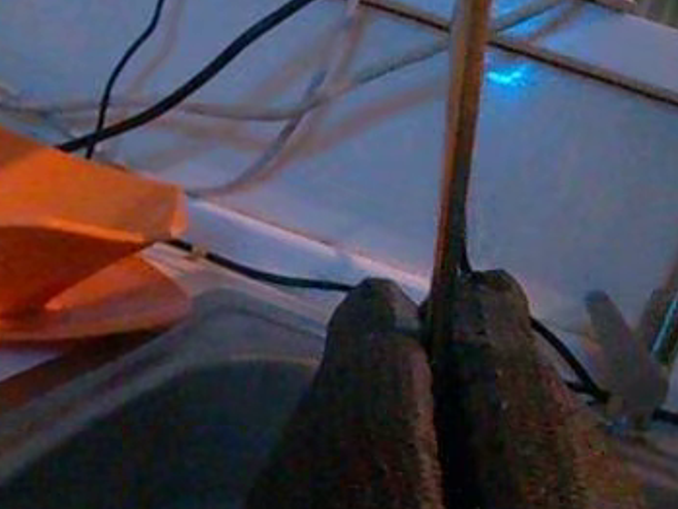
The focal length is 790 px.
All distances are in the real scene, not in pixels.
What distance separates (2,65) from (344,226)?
0.269 metres

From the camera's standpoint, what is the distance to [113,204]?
40.3cm

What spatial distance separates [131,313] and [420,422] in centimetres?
29.5

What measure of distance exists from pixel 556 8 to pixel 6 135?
0.316m

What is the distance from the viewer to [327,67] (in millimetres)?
498

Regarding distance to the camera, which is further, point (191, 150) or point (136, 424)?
point (191, 150)

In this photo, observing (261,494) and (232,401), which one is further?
(232,401)

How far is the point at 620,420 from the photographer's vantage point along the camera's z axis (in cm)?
42.9

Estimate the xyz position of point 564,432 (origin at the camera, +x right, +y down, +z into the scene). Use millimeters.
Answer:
(20, 15, 67)

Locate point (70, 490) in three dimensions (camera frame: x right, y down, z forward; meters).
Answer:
(-0.096, 0.084, 0.282)

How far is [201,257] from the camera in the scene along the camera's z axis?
0.524 meters

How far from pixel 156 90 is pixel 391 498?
501 millimetres

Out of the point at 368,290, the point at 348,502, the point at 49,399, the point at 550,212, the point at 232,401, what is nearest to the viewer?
the point at 348,502

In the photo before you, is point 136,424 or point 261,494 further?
point 136,424

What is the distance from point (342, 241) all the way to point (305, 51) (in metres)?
0.125

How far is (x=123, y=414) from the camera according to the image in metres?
0.313

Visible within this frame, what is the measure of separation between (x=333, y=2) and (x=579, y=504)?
46.7 centimetres

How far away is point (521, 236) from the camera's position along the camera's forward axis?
18.93 inches

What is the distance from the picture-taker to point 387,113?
501 mm

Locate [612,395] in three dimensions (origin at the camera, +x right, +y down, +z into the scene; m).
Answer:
(0.153, 0.078, 0.428)

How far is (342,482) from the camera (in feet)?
0.203

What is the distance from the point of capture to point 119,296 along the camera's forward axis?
0.360 meters

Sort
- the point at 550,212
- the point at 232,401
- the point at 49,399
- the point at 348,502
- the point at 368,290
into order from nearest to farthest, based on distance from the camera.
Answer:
the point at 348,502, the point at 368,290, the point at 49,399, the point at 232,401, the point at 550,212
